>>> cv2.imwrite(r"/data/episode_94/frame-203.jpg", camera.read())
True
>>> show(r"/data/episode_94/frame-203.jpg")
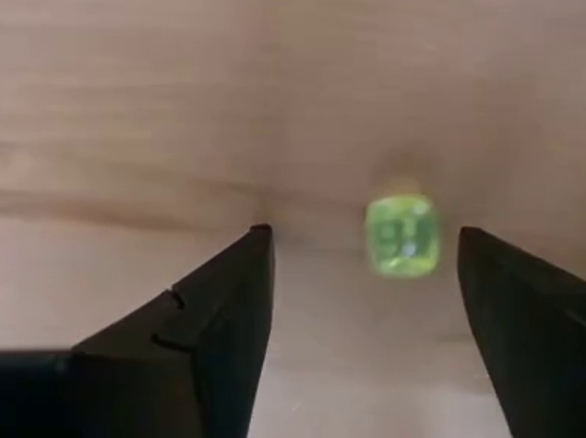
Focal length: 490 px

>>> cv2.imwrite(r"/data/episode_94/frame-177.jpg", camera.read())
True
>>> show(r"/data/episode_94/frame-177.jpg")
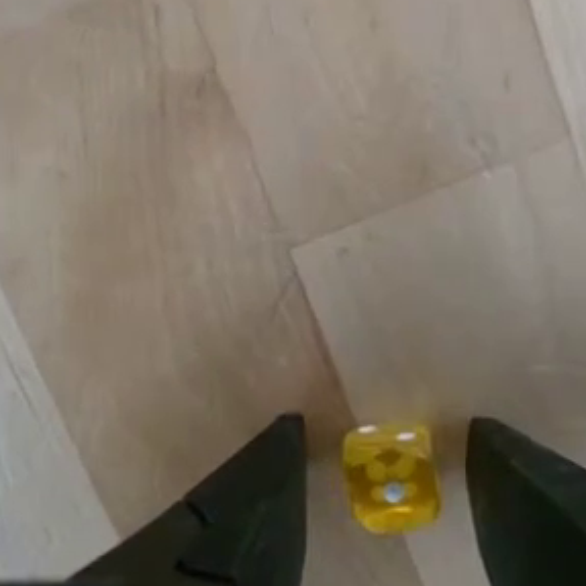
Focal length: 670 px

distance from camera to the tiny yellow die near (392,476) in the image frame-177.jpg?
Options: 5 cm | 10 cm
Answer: 10 cm
